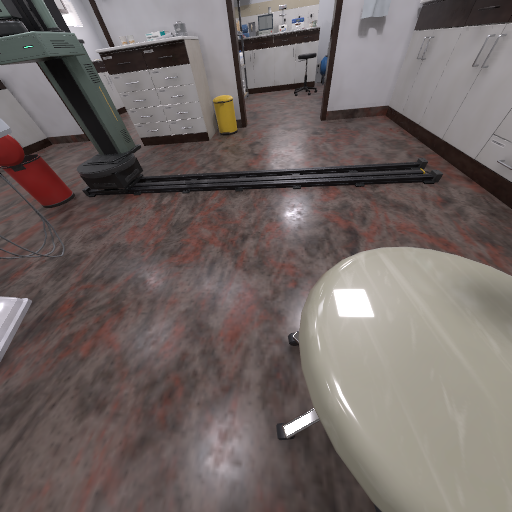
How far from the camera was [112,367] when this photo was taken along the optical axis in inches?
27.88

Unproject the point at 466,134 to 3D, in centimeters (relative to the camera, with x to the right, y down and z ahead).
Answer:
(147.3, -85.0, 131.8)

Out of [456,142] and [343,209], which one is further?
[456,142]

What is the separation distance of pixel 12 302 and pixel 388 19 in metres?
3.668

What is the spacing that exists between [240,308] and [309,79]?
5.490 m

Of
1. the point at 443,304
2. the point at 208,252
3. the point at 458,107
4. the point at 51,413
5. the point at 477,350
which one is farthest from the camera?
the point at 458,107

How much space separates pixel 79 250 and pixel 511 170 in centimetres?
259.0

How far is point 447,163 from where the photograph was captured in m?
1.457

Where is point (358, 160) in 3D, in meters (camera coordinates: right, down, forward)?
(0.891, -0.830, 1.638)

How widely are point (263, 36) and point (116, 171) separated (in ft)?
14.940

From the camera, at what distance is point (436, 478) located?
0.504 ft

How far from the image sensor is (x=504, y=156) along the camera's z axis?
1.089m

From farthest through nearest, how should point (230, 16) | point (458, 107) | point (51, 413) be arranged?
point (230, 16) > point (458, 107) > point (51, 413)

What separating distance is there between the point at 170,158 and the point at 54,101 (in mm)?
2236

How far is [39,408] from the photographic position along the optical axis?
0.643m

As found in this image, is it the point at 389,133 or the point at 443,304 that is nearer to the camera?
the point at 443,304

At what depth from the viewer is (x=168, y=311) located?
84.2 centimetres

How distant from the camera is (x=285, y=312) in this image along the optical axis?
2.575 feet

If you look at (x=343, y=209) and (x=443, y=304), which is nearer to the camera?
(x=443, y=304)

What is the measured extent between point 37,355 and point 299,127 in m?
3.003

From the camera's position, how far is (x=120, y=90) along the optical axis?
6.931ft

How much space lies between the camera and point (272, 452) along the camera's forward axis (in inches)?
20.47

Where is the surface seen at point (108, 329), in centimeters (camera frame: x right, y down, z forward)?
(-63.6, 31.7, 81.3)
